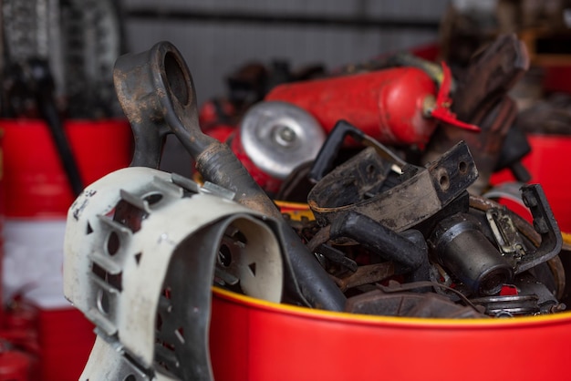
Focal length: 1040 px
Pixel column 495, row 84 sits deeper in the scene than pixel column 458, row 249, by 0.4m.
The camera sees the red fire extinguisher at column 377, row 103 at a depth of 1.7m.
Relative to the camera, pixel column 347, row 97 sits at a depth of 1.7m.
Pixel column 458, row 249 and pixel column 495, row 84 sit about 0.5m from each other.
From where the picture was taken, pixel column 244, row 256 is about 1.1m away.
